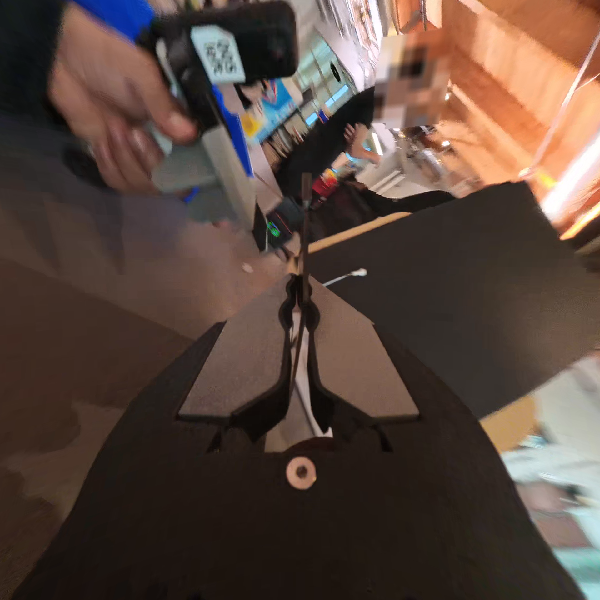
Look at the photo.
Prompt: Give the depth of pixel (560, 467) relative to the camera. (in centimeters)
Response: 383.8 cm

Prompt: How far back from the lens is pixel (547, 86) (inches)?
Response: 118.6 in

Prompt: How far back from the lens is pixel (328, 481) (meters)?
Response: 0.049 m

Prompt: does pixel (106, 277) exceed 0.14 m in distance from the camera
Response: yes

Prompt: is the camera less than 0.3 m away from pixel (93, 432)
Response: yes

